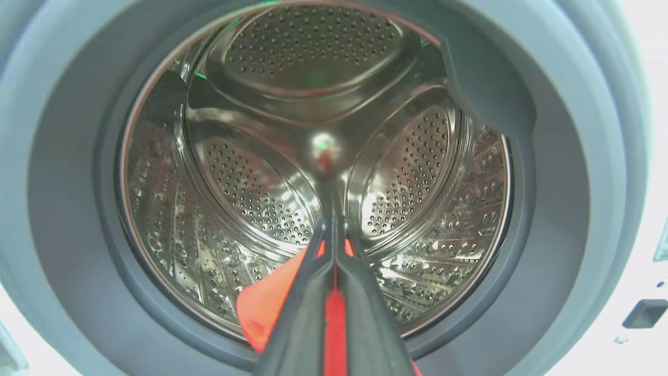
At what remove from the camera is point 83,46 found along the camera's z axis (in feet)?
0.317

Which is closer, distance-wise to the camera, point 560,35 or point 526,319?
point 560,35

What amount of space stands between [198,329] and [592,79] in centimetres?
30.6

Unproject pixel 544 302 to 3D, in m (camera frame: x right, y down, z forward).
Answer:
(0.118, 0.068, 0.134)

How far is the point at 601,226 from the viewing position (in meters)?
0.106

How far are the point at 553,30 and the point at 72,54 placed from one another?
0.593 ft

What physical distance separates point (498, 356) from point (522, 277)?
53 millimetres

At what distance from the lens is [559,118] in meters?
0.097

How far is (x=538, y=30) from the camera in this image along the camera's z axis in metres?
0.080

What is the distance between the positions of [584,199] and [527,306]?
0.077 m

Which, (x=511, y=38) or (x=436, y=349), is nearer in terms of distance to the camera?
(x=511, y=38)

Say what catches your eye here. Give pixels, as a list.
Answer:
- shiny perforated steel drum [292, 52]

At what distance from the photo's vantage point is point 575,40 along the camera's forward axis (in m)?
0.080

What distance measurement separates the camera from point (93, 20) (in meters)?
0.092

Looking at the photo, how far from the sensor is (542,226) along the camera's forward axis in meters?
0.137

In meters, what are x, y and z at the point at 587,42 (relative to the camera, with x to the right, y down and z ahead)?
(0.087, -0.047, 0.080)

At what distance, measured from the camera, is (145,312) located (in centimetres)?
20.1

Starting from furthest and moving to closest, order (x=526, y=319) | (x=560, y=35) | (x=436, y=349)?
(x=436, y=349) → (x=526, y=319) → (x=560, y=35)
